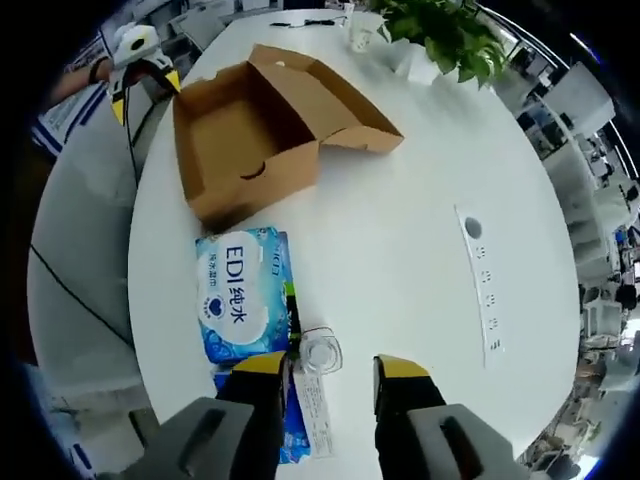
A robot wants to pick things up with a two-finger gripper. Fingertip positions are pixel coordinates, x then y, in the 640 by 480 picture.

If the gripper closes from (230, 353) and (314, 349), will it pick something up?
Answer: No

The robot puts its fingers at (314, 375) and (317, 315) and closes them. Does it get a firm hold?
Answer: Yes

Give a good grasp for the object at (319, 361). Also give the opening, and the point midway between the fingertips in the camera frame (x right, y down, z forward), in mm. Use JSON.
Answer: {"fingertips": [[287, 349], [348, 343]], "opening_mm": 50, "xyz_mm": [-10, 71, 158]}

